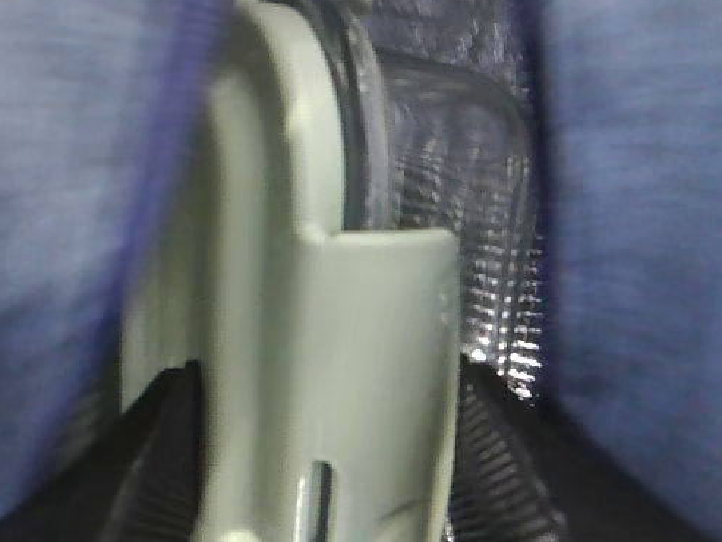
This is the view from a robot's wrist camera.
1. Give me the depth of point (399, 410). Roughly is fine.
10 cm
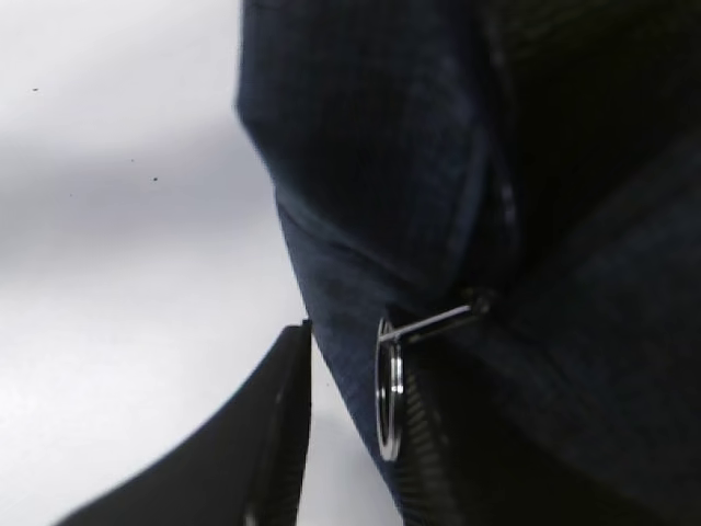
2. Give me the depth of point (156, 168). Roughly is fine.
21 cm
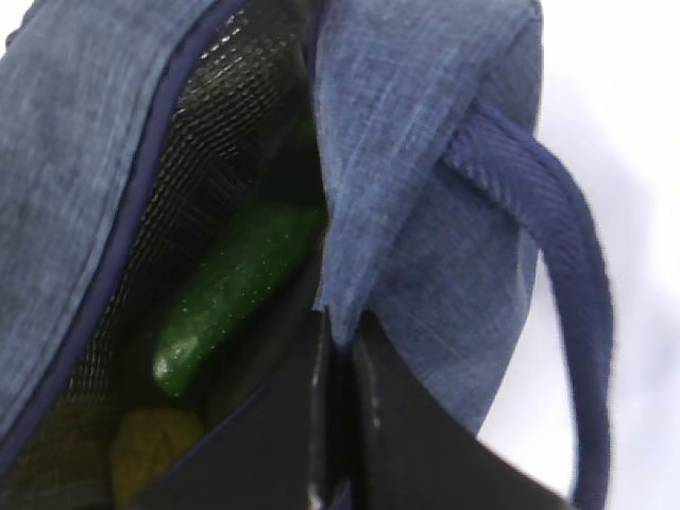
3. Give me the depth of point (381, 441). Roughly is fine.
7 cm
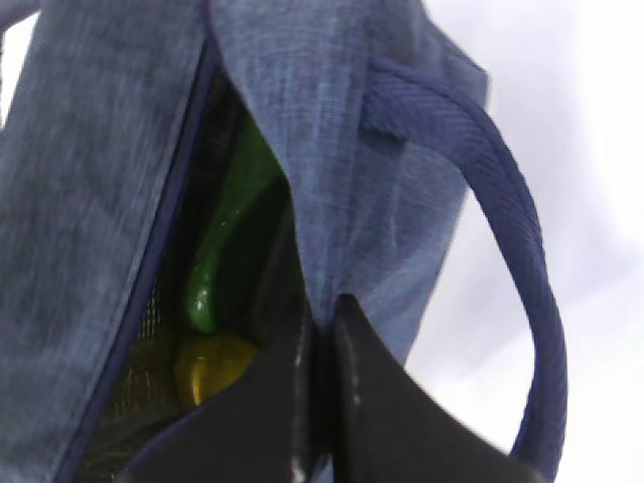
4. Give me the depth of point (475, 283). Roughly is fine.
33 cm
